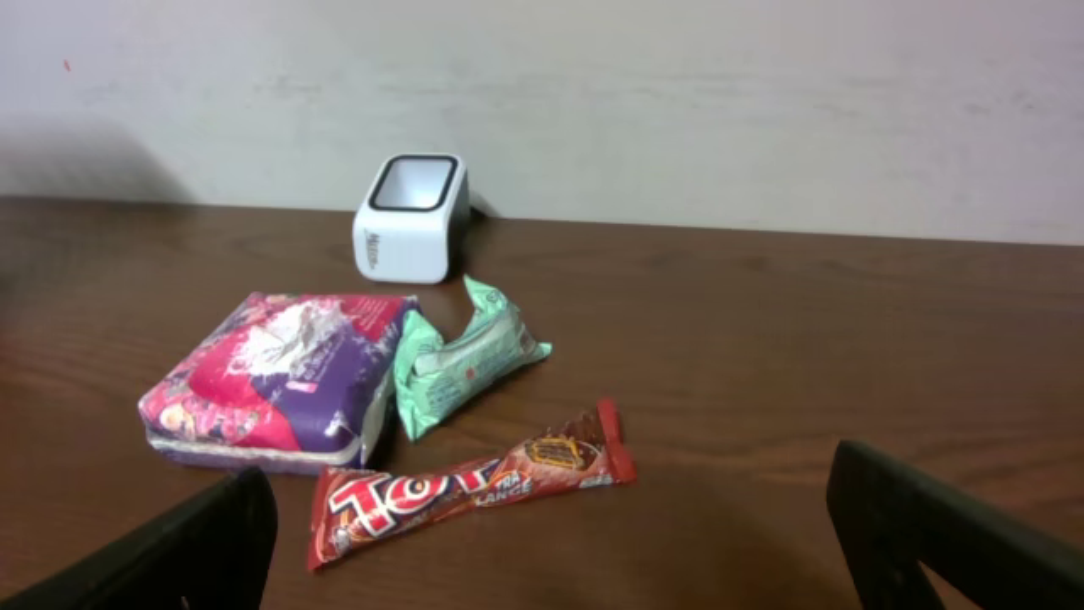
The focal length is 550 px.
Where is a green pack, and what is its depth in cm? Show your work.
Position in the image: (442, 371)
Edges: (396, 385), (516, 309)
Span in the image = √((516 − 396)² + (385 − 309)²) = 142 px
Actual span ≈ 8.9 cm
Depth = focal length × actual span ÷ span in the image = 550 × 8.9 ÷ 142 = 34.5 cm
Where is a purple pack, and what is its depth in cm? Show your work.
Position in the image: (273, 397)
Edges: (165, 378), (392, 386)
Span in the image = √((392 − 165)² + (386 − 378)²) = 227 px
Actual span ≈ 12.6 cm
Depth = focal length × actual span ÷ span in the image = 550 × 12.6 ÷ 227 = 30.5 cm
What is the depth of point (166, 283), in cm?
51.3
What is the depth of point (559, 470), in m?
0.289
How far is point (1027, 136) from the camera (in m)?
0.483
